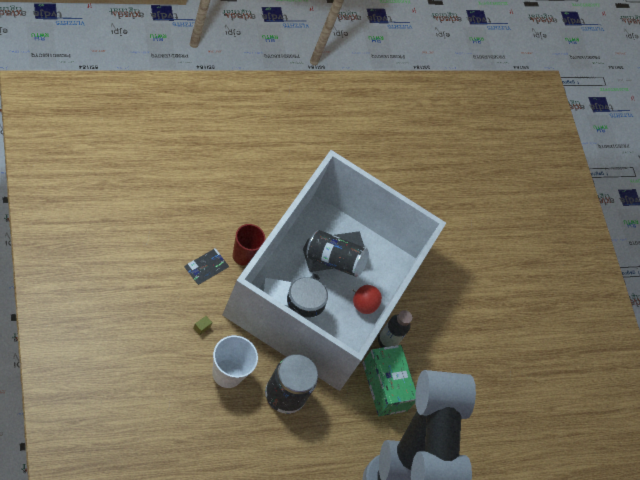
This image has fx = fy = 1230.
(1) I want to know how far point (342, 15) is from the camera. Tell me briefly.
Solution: Point (342, 15) sits 3.98 m from the camera.
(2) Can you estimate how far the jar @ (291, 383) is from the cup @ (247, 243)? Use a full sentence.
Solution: The distance separating the cup @ (247, 243) and the jar @ (291, 383) is roughly 0.38 m.
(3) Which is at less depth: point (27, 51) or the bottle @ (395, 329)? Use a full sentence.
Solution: Out of point (27, 51) and the bottle @ (395, 329), closest to the camera is the bottle @ (395, 329).
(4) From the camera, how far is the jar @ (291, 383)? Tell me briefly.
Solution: The depth at the jar @ (291, 383) is 2.48 m.
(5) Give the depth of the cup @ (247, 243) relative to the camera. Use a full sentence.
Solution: Seen from the camera, the cup @ (247, 243) lies at a depth of 2.72 m.
